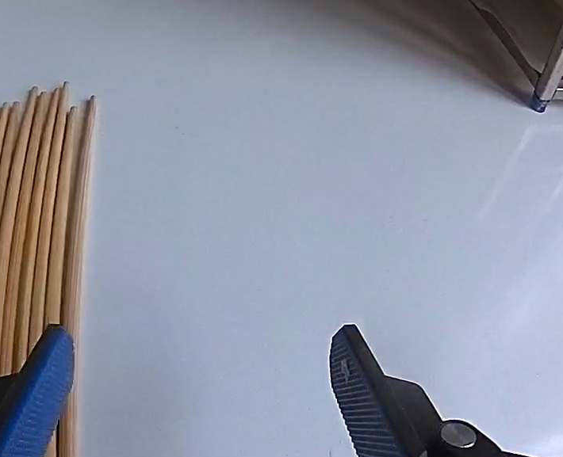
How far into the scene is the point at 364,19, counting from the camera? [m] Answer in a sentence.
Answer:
The point at 364,19 appears at a camera distance of 0.330 meters.
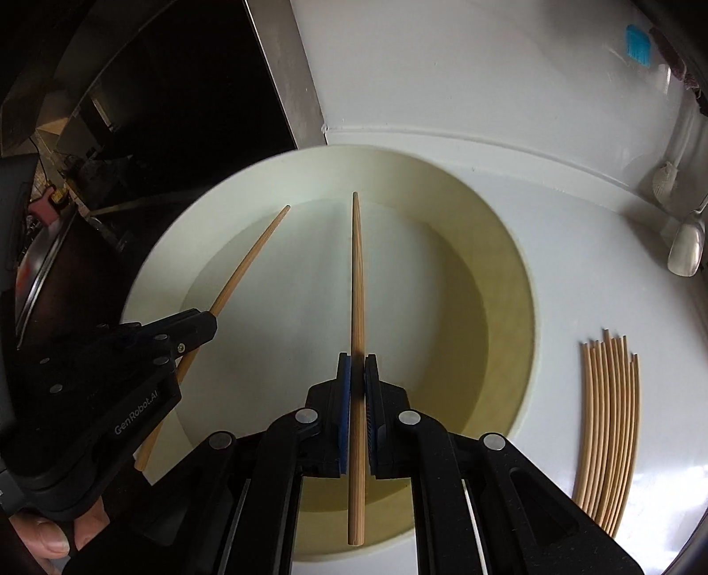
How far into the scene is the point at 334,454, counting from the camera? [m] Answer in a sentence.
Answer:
The point at 334,454 appears at a camera distance of 0.066 meters.
